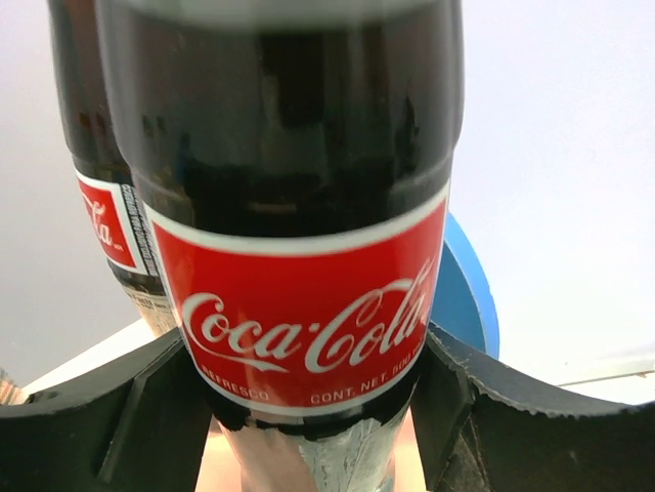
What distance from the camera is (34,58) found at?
12.88 inches

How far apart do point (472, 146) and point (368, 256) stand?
0.377 meters

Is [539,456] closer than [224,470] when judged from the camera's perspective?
Yes

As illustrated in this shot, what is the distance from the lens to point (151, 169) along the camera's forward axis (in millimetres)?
66

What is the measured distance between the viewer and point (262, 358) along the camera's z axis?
0.080m

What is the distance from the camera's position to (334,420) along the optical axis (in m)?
0.092

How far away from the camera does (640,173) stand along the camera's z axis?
1.518 ft

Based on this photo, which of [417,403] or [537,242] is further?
[537,242]

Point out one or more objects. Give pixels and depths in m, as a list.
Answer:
- dark cola bottle [307, 205]: 0.063 m

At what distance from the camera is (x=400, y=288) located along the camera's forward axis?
0.080 meters

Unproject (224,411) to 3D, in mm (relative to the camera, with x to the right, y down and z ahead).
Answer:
(-27, 40, 99)

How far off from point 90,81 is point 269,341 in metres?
0.088

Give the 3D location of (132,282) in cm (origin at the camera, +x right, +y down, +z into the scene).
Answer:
(-7.2, 1.2, 14.1)

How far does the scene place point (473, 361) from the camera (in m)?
0.092

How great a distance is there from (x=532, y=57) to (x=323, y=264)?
39.0 centimetres

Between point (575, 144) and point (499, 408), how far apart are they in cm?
44.9

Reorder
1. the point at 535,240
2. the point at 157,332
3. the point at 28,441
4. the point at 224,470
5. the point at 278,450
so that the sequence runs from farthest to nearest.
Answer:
the point at 535,240 → the point at 224,470 → the point at 157,332 → the point at 278,450 → the point at 28,441

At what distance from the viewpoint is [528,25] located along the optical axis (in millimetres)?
345
